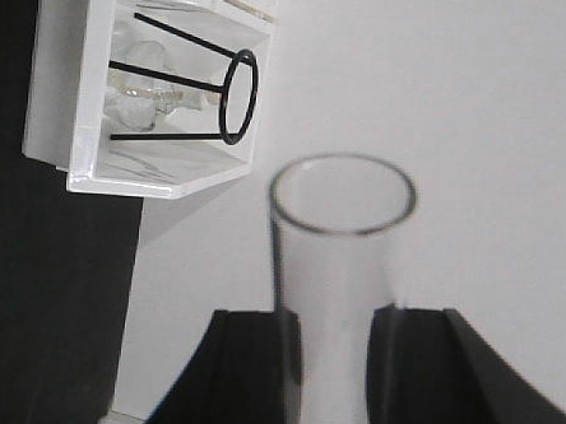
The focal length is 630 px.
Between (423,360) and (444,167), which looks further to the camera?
(444,167)

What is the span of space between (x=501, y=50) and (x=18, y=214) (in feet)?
1.48

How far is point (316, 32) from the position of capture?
2.124 feet

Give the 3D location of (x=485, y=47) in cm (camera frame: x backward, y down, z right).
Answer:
(-59.8, -16.0, 19.6)

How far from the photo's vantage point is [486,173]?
0.62 meters

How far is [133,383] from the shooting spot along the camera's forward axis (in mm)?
768

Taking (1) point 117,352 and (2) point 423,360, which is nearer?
(2) point 423,360

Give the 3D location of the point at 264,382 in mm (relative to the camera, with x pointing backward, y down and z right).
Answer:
(-96, 25, -3)

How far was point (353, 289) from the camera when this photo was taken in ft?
0.34

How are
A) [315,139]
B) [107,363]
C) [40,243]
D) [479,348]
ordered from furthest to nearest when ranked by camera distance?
[107,363] > [315,139] > [40,243] > [479,348]

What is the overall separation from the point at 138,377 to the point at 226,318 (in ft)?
2.28

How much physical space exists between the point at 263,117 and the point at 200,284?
20.1cm

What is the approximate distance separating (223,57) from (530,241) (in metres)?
0.36

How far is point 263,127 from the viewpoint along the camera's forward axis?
2.278ft

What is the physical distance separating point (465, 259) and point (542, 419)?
1.965 feet

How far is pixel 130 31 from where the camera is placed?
543 millimetres

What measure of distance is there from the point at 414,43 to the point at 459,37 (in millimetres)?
44

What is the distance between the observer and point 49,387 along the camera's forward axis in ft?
2.01

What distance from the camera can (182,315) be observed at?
0.74m

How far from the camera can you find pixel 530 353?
0.65 metres

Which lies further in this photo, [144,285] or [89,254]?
[144,285]

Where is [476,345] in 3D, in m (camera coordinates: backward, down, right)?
(-0.098, 0.021, 0.030)

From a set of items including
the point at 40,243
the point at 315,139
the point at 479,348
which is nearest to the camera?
the point at 479,348
